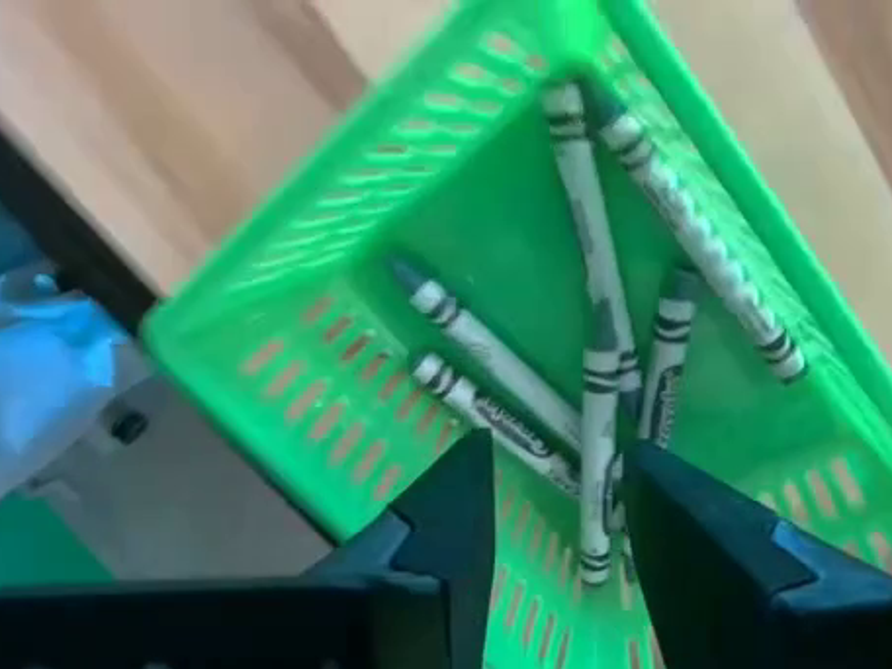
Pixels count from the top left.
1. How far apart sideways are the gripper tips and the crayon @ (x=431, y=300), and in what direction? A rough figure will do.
left by 3 cm
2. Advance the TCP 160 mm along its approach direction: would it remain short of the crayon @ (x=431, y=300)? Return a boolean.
false
